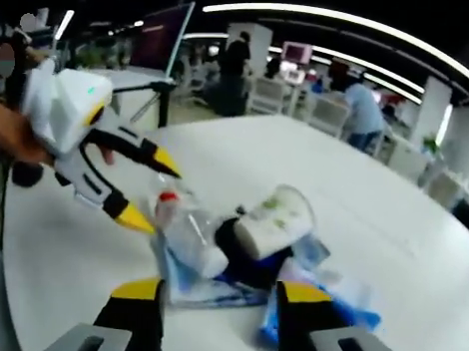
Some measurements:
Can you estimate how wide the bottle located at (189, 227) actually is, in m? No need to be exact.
0.06 m
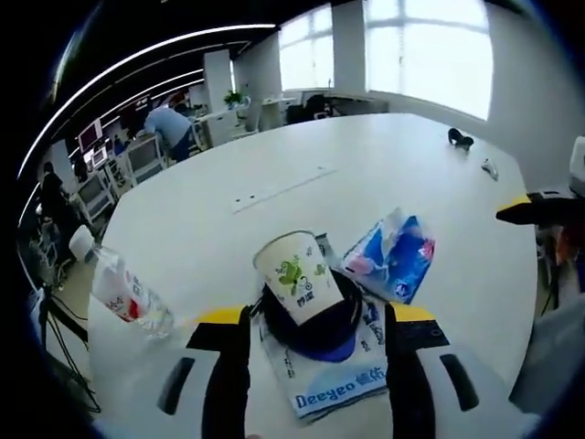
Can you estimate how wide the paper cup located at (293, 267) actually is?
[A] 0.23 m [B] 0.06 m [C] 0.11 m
[B] 0.06 m
